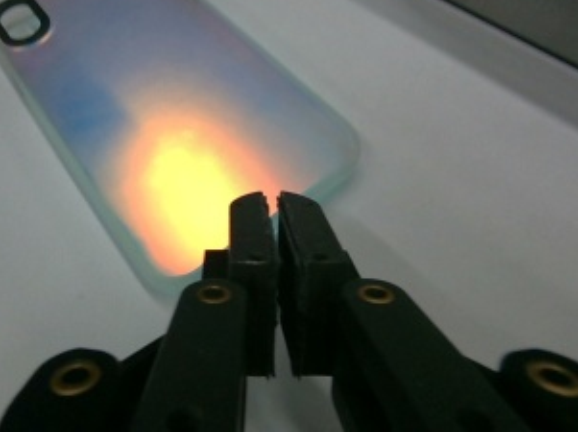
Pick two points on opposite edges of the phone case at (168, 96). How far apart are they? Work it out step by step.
True span ≈ 8.1 cm
Endpoints: (64, 164), (251, 43)
Span in pixels = sqrt((251 - 64)^2 + (164 - 43)^2) = 223 px
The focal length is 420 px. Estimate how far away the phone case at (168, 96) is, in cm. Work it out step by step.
Depth = focal length * true span / span in pixels = 420 * 8.1 / 223 = 15.3 cm
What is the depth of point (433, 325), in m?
0.060
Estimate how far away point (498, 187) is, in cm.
12.1
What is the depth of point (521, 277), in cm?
10.8
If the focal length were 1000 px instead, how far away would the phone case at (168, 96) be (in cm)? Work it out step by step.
Depth = focal length * true span / span in pixels = 1000 * 8.1 / 223 = 36.3 cm
